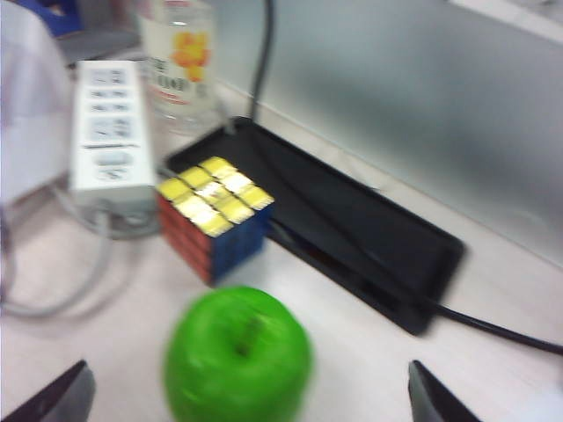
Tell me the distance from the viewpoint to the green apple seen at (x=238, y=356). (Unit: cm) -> 19 cm
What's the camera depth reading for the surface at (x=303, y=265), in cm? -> 32 cm
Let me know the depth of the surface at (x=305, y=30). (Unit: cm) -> 39 cm
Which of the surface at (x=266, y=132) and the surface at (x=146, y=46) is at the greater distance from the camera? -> the surface at (x=266, y=132)
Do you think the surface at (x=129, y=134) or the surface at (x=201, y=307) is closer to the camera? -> the surface at (x=201, y=307)
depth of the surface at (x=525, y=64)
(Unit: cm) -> 30 cm
